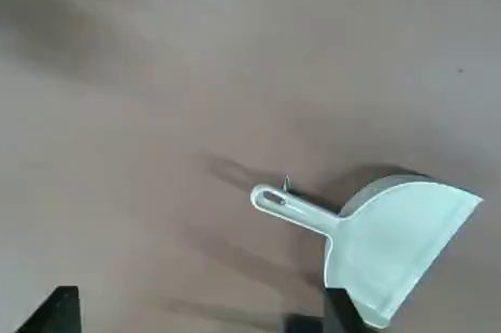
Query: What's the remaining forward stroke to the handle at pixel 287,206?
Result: about 37.3 centimeters
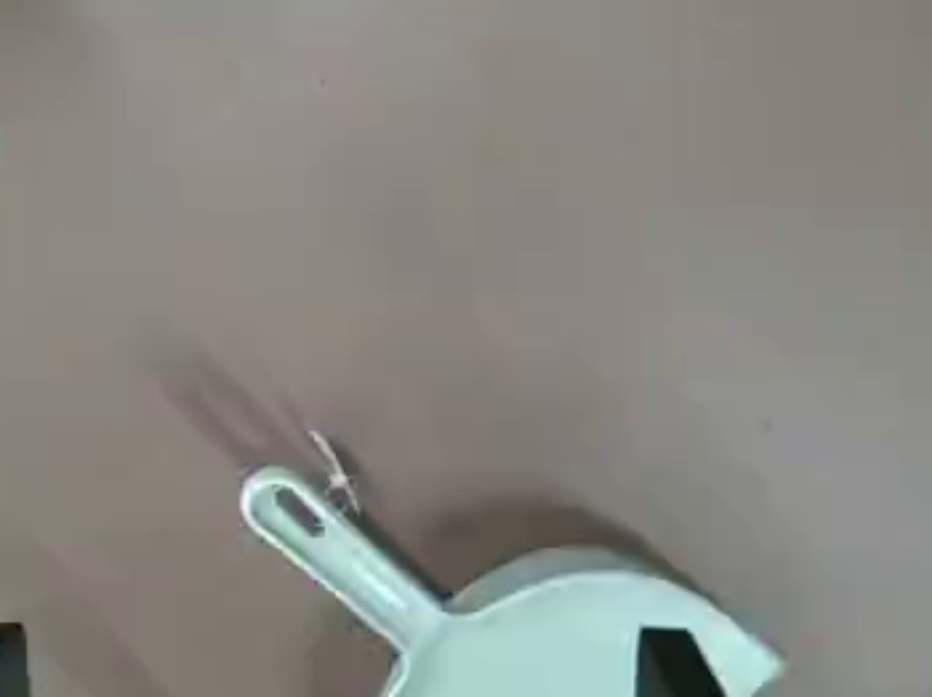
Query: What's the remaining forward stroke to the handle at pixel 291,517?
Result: about 38.1 centimeters
